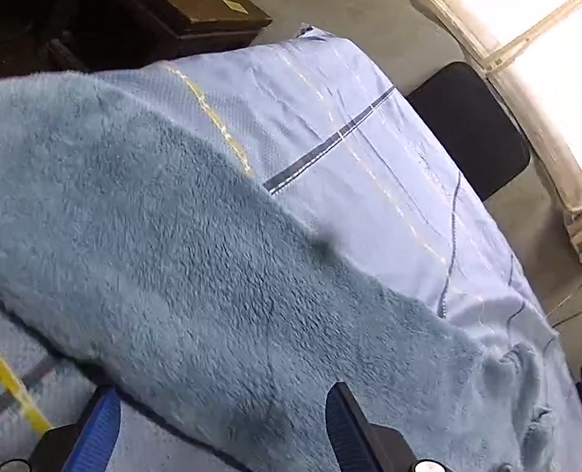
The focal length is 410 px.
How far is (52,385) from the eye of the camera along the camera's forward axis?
0.101 meters

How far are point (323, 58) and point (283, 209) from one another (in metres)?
0.284

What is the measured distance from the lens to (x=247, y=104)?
25.5cm

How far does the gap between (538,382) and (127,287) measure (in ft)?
1.169

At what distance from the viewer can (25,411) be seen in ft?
0.297

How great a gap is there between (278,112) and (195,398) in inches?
8.22

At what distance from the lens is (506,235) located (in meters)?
1.347

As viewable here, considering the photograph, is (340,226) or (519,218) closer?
(340,226)

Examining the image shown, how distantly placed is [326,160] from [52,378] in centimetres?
24.3

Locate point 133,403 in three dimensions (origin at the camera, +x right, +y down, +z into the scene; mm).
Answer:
(-50, 54, 118)

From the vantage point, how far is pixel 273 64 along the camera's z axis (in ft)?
1.040

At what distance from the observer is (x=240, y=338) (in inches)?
6.12

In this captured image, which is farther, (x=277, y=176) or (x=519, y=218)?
(x=519, y=218)

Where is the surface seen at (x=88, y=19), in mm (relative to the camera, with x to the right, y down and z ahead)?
(-602, -716, 1060)

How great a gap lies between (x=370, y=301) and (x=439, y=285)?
14.9cm

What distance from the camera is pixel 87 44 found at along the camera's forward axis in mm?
1105

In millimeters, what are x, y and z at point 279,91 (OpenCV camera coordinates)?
(-6, -110, 299)

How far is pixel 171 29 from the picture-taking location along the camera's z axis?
919mm

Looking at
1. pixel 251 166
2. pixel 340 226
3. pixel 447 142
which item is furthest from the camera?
pixel 447 142

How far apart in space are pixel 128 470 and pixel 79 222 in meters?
0.086

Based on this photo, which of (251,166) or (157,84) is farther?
(251,166)

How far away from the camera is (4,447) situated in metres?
0.081

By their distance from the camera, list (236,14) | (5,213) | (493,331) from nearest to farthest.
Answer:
(5,213) → (493,331) → (236,14)
